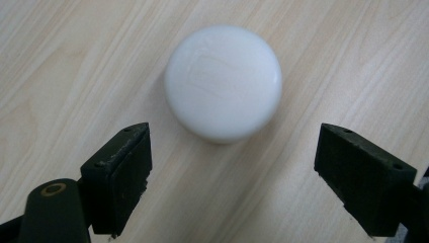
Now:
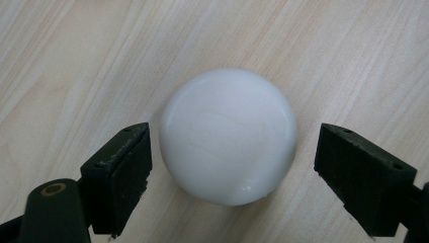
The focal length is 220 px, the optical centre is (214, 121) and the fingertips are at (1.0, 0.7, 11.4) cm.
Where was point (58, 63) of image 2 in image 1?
[78, 31]
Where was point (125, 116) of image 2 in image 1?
[134, 77]
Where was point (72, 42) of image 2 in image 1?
[92, 13]
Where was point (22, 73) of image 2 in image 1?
[47, 39]
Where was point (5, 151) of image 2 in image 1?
[26, 106]
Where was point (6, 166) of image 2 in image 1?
[25, 120]
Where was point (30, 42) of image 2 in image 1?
[56, 13]
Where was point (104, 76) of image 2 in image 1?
[118, 42]
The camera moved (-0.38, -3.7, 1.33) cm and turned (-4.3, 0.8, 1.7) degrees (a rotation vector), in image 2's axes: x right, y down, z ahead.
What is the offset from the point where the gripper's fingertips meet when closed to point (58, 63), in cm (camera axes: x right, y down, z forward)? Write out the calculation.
Same point in image 1: (78, 31)
Lens distortion: small
Corrected for the turn = (78, 31) rotated by (4.3, -0.8, -1.7) degrees = (66, 15)
Parallax in y = 15 − 63 = -48 px
Pixels from centre = 15 − 121 = -106 px
Depth = (focal length × move down − pixels from centre × move ahead) / parallax = (220 × (-3.7) − (-106) × 1.33) / (-48) = (-814 − (-140.98)) / (-48) = -673.02 / (-48) = 14.0 cm
Right of the camera ≈ -10.1 cm
Down from the camera ≈ -3.8 cm
Offset = (right, down, depth) − fingertips = (-10.1, -3.8, 14.0) − (1.0, 0.7, 11.4) = (-11.1, -4.5, 2.6) cm
If I closed now, would that point be between the fingertips? no
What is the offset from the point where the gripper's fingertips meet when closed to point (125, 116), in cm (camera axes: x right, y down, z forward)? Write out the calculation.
Same point in image 1: (134, 77)
Lens distortion: small
Corrected for the turn = (134, 77) rotated by (4.3, -0.8, -1.7) degrees = (127, 62)
Parallax in y = 62 − 116 = -54 px
Pixels from centre = 62 − 121 = -59 px
Depth = (focal length × move down − pixels from centre × move ahead) / parallax = (220 × (-3.7) − (-59) × 1.33) / (-54) = (-814 − (-78.47)) / (-54) = -735.53 / (-54) = 13.6 cm
Right of the camera = (x − centre x) × depth / focal length = (125 − 214) × 13.6 / 220 = -5.5 cm
Down from the camera = (y − centre y) × depth / focal length = (116 − 121) × 13.6 / 220 = -0.3 cm
Offset = (right, down, depth) − fingertips = (-5.5, -0.3, 13.6) − (1.0, 0.7, 11.4) = (-6.5, -1.0, 2.2) cm
If I closed now, would that point be between the fingertips? no
